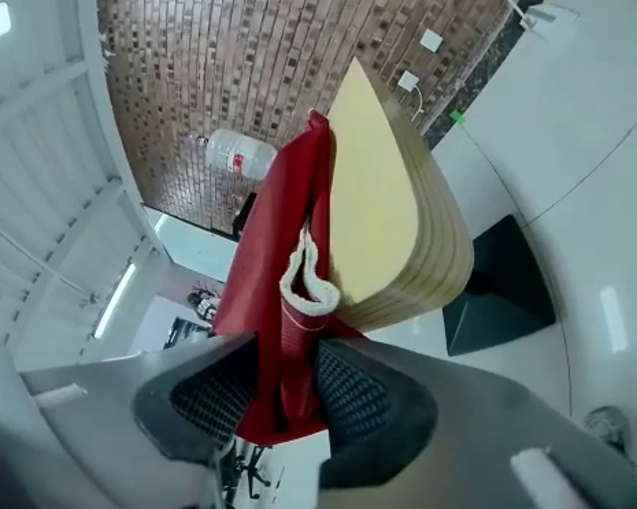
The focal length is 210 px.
Seen from the camera, point (170, 268) lies at a depth of 388.4 centimetres.
Checking point (159, 70) against point (143, 233), the farther from the camera turns out to be point (143, 233).
The camera sees point (396, 304) at a depth of 10.9 centimetres.
